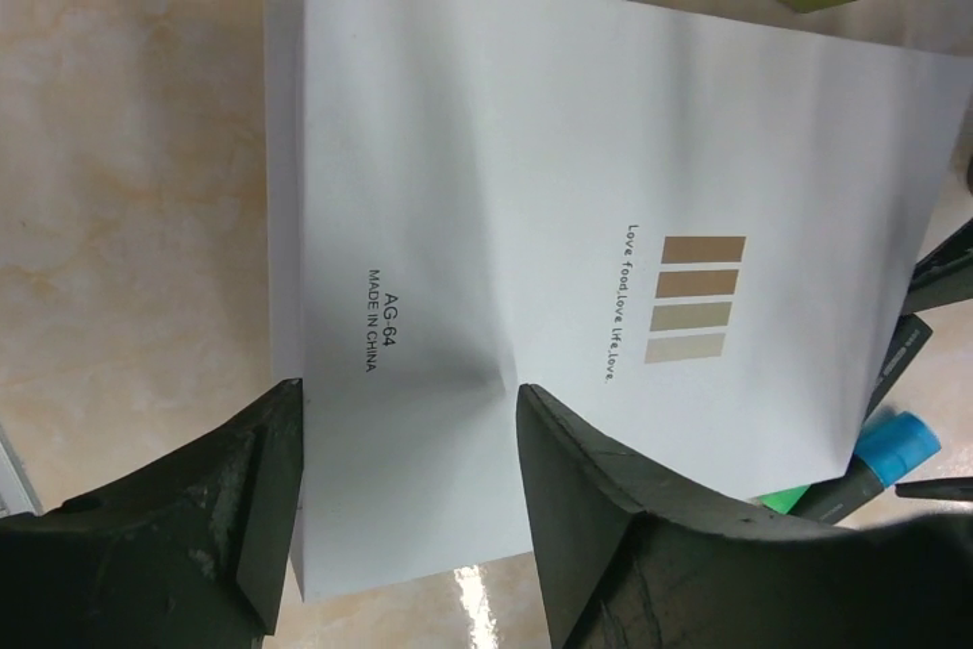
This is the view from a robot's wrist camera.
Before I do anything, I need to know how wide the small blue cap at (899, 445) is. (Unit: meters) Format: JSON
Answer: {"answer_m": 0.031}
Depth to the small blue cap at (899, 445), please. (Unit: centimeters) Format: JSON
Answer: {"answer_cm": 27.0}
